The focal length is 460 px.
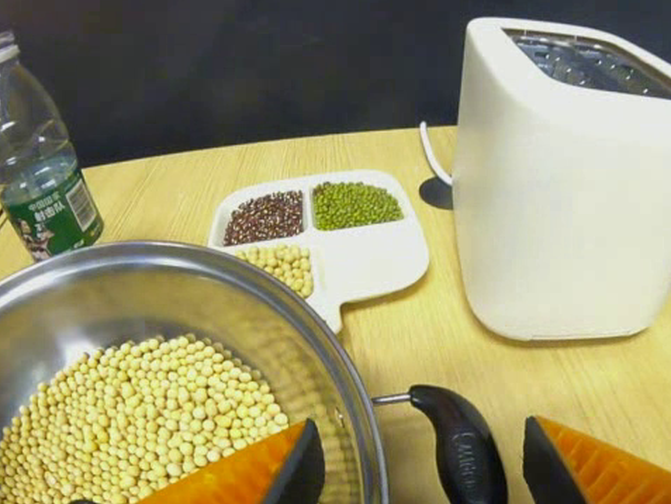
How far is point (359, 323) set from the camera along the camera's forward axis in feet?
0.876

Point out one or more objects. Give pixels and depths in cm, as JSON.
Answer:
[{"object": "beans", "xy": [134, 423], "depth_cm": 20.2}, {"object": "white toaster", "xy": [584, 197], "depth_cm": 16.3}]

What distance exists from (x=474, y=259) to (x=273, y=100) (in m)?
0.403

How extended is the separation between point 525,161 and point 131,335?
0.769 feet

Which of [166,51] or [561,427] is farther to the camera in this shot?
[166,51]

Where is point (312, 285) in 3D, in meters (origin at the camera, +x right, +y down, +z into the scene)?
(-0.014, 0.024, 0.282)

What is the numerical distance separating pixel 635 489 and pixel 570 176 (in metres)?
0.132

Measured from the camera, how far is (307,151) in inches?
18.23

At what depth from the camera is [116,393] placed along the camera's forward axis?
0.217 m

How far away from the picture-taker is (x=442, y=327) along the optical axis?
0.254m

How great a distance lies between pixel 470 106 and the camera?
0.892 ft

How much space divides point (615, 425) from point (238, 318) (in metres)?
0.198

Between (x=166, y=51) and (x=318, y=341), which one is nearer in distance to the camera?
(x=318, y=341)

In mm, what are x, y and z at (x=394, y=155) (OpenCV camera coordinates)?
(58, -110, 439)

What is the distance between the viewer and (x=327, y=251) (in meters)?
0.305

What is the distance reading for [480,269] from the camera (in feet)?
0.741

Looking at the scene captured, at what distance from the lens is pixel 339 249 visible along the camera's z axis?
0.304 metres
